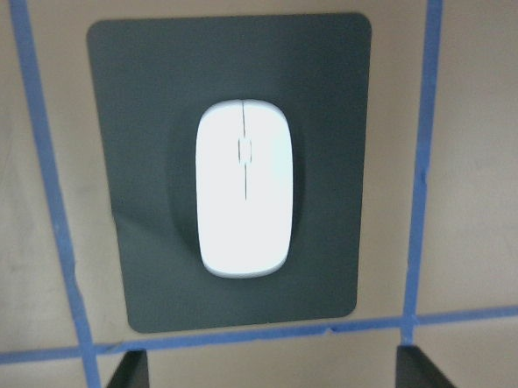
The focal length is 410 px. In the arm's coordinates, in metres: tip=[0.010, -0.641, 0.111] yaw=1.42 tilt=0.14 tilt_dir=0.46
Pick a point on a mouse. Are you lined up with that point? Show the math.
Mouse: pixel (244, 172)
Spot straight below the gripper: (244, 262)
Gap right in the image ~ 0.000 m
Gap up in the image ~ 0.060 m
Image right, in the arm's axes = (cos(yaw), sin(yaw)) = (cos(1.42), sin(1.42)) = (0.150, 0.989)
Image up, in the arm's axes = (-sin(yaw), cos(yaw)) = (-0.989, 0.150)
Move = gap right * image right + gap up * image up = 0.000 * (0.150, 0.989) + 0.060 * (-0.989, 0.150) = (-0.059, 0.009) m
Goal = tip + move = (0.010, -0.641) + (-0.059, 0.009) = (-0.049, -0.632) m
Length of the move = sqrt((-0.059)**2 + 0.009**2) = 0.060 m
Lined up (within 0.02 m)? 0.060 >= 0.02, so no
